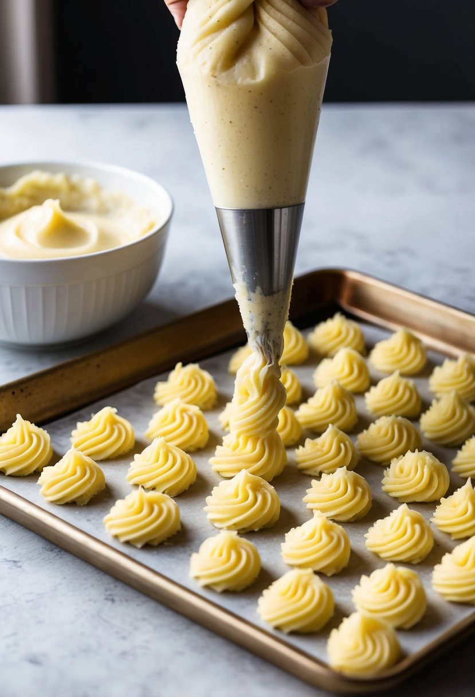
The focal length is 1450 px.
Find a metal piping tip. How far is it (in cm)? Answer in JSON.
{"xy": [262, 267], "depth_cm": 69.7}
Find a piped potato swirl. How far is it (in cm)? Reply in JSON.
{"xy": [254, 422], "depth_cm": 74.5}
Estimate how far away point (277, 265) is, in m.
0.699
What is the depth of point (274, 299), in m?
0.709
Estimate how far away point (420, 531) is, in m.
0.689
